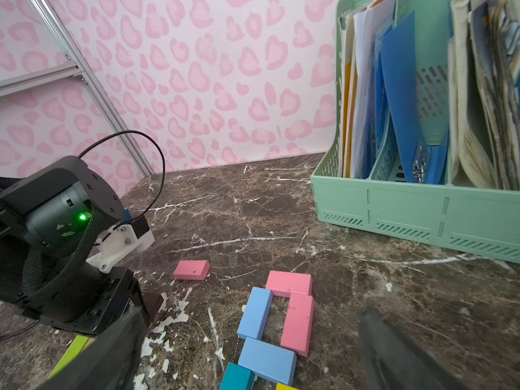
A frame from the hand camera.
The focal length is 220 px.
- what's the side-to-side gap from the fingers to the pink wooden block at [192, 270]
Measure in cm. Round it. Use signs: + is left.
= +10
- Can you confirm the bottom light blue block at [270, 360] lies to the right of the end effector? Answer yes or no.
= Yes.
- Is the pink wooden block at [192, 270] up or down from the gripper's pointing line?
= down
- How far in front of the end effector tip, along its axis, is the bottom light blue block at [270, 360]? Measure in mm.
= 76
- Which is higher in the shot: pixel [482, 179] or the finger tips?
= Pixel [482, 179].
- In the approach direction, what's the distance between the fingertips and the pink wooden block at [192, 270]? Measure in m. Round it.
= 0.22
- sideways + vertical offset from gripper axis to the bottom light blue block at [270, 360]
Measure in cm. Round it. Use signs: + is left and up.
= (-2, -17)
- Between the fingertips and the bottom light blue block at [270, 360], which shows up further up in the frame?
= The fingertips.
